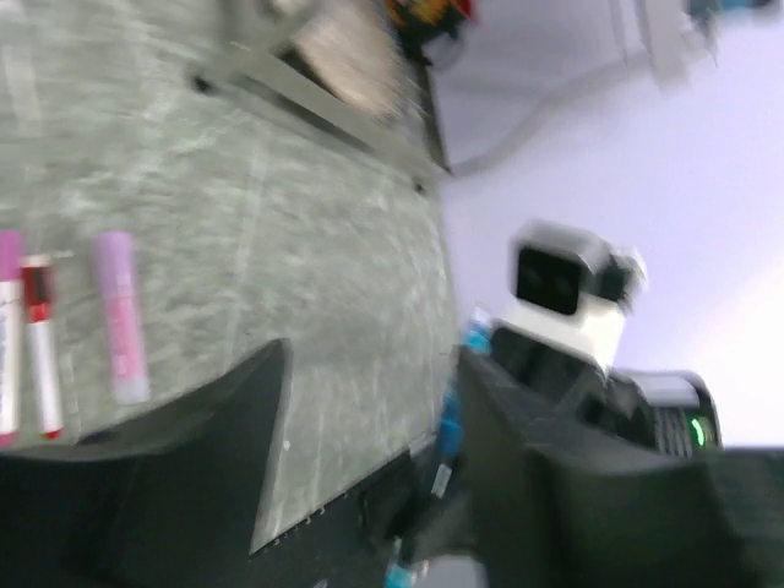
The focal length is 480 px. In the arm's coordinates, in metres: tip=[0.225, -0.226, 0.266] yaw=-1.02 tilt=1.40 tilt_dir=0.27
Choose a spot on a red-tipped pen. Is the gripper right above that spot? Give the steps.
Red-tipped pen: pixel (43, 368)
Going straight down, the gripper lands at: (14, 405)
Offset right in the picture ≈ 0.006 m
Offset up in the picture ≈ 0.022 m
Picture right, in the arm's axes = (cos(yaw), sin(yaw)) = (cos(-1.02), sin(-1.02)) = (0.523, -0.852)
Picture up, in the arm's axes = (-sin(yaw), cos(yaw)) = (0.852, 0.523)
Move = offset right × picture right + offset up × picture up = 0.006 × (0.523, -0.852) + 0.022 × (0.852, 0.523) = (0.022, 0.006) m
New position = tip + move = (0.225, -0.226) + (0.022, 0.006) = (0.247, -0.220) m
Length of the move = √(0.022² + 0.006²) = 0.023 m
Lined up (within 0.02 m)? 0.023 ≥ 0.02, so no
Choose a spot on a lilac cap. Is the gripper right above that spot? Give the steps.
Lilac cap: pixel (116, 261)
Going straight down, the gripper lands at: (14, 405)
Offset right in the picture ≈ 0.026 m
Offset up in the picture ≈ 0.096 m
Picture right, in the arm's axes = (cos(yaw), sin(yaw)) = (cos(-1.02), sin(-1.02)) = (0.523, -0.852)
Picture up, in the arm's axes = (-sin(yaw), cos(yaw)) = (0.852, 0.523)
Move = offset right × picture right + offset up × picture up = 0.026 × (0.523, -0.852) + 0.096 × (0.852, 0.523) = (0.095, 0.028) m
New position = tip + move = (0.225, -0.226) + (0.095, 0.028) = (0.320, -0.198) m
Length of the move = √(0.095² + 0.028²) = 0.099 m
Lined up (within 0.02 m)? 0.099 ≥ 0.02, so no
